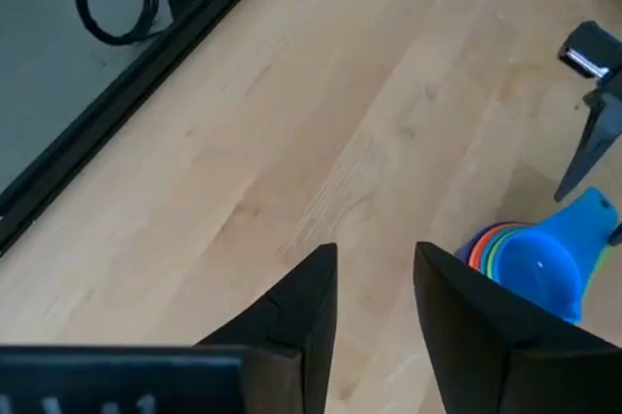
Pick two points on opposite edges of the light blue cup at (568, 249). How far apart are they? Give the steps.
True size ≈ 5.6 cm
Opposite edges: (516, 230), (597, 261)
Size in the image = √((597 - 516)² + (261 - 230)²) = 87 px
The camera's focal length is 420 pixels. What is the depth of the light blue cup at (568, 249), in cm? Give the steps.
Distance = focal length × true size / size in the image = 420 × 5.6 / 87 = 27.0 cm
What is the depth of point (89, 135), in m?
0.312
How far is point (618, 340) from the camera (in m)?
0.333
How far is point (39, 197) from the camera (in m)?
0.294
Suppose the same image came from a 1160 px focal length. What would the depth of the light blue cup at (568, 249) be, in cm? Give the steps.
Distance = focal length × true size / size in the image = 1160 × 5.6 / 87 = 74.7 cm
